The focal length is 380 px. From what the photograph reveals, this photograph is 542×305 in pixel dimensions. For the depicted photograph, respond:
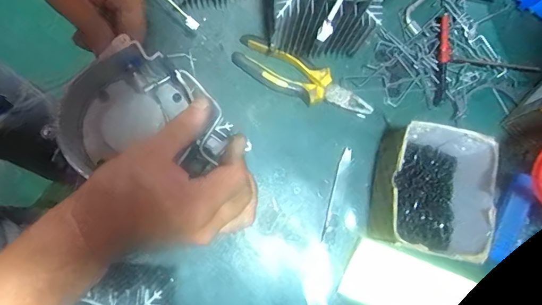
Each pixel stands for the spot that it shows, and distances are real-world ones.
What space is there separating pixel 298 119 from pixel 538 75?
1.155ft

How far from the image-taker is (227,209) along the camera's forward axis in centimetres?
28.7

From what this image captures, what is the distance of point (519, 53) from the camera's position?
1.810 ft

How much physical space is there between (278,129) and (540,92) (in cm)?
34.9

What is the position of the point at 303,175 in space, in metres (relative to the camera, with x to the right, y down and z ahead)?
(0.044, 0.031, 0.512)

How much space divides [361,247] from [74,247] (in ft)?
1.16

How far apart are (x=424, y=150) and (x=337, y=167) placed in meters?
0.12

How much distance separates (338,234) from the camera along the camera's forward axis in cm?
49.4

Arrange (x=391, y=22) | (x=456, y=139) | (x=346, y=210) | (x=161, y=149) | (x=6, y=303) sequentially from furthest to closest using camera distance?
(x=391, y=22) > (x=346, y=210) > (x=456, y=139) > (x=161, y=149) > (x=6, y=303)

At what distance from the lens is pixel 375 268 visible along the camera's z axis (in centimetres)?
49.0

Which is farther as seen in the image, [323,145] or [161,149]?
[323,145]

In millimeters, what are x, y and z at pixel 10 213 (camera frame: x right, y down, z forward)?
(-547, 128, 794)

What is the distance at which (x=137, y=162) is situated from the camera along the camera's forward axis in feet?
0.86

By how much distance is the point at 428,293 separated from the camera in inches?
19.25

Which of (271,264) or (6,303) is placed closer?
(6,303)

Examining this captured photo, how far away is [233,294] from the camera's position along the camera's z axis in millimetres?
481

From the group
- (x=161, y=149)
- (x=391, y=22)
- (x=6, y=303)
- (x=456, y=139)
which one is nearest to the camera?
(x=6, y=303)

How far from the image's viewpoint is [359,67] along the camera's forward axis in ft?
1.77

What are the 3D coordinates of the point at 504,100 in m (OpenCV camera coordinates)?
(0.334, -0.074, 0.541)

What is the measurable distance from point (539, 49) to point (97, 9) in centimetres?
58.4

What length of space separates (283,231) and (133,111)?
0.26 meters

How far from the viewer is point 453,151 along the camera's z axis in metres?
0.48

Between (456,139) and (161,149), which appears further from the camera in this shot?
(456,139)
